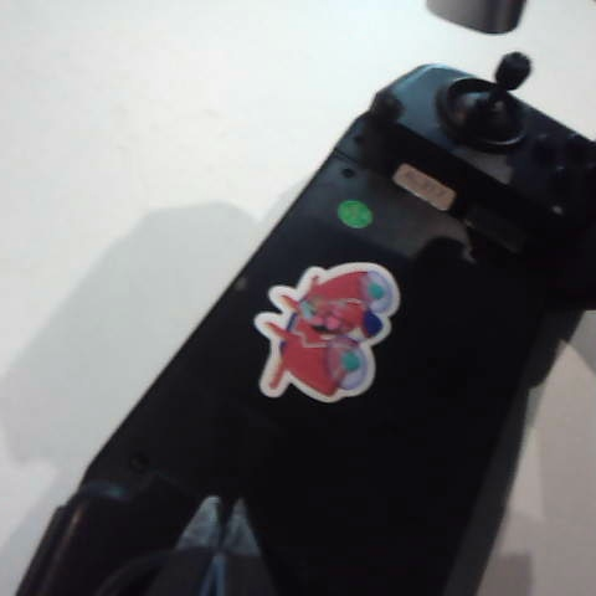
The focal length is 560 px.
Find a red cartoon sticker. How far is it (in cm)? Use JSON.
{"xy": [333, 317], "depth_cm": 15.1}
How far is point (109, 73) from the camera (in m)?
0.20
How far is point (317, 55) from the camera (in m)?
0.24
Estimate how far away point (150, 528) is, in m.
0.11
